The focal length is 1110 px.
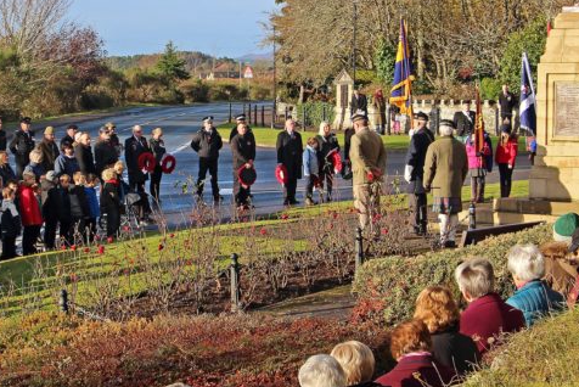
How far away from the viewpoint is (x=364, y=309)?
36.3ft

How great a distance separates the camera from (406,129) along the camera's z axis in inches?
1821

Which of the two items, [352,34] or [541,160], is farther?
[352,34]

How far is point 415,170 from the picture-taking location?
17.3 m

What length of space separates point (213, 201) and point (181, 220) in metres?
1.74

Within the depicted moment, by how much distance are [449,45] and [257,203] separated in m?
32.1

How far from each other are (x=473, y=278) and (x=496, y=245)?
476 centimetres

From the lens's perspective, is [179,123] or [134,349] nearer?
[134,349]

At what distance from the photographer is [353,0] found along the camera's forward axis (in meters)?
56.4

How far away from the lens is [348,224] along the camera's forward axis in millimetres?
16657

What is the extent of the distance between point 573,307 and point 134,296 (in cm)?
587

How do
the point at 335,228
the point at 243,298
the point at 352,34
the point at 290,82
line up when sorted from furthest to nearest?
the point at 290,82, the point at 352,34, the point at 335,228, the point at 243,298

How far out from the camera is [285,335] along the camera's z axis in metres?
9.73

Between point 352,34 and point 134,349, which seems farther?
point 352,34

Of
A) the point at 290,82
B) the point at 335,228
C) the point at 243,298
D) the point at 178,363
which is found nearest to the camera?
the point at 178,363

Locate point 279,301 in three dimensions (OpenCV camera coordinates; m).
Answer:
(-0.12, 1.22, 12.63)

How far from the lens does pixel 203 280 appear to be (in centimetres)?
1284

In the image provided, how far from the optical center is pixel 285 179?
22501 millimetres

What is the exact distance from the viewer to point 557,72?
680 inches

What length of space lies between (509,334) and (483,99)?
144 ft

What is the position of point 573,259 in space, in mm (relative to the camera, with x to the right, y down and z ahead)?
(2389, 557, 9499)

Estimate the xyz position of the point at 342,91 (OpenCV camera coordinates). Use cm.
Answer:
(236, -455, 4966)

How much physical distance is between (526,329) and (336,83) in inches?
1693
